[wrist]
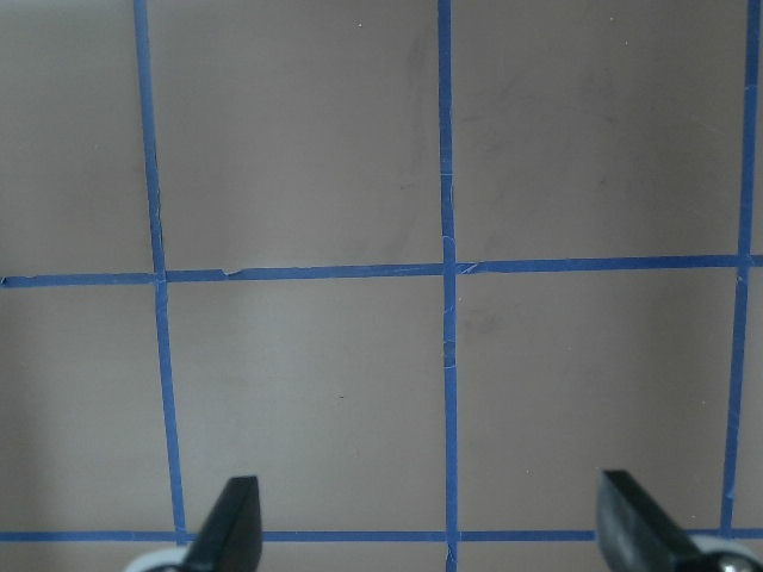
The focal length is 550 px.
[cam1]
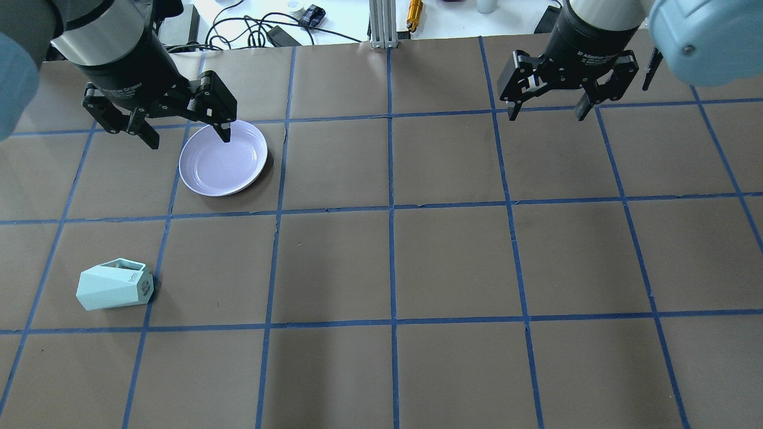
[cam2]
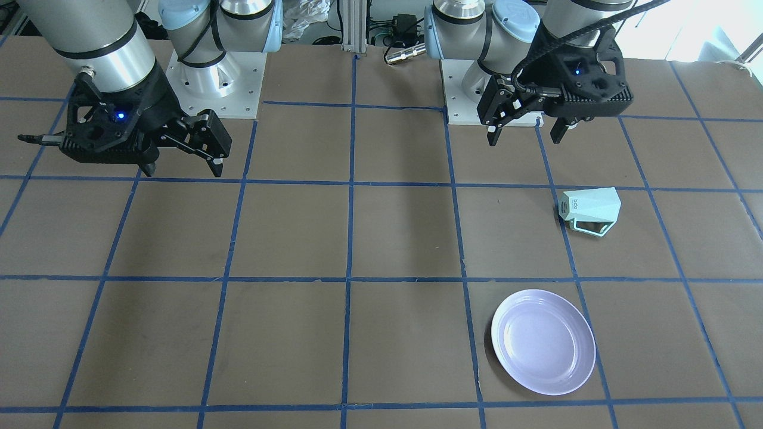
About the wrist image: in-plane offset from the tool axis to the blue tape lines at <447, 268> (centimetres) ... right by 4, then up by 4
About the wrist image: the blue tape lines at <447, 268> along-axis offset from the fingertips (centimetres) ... 30
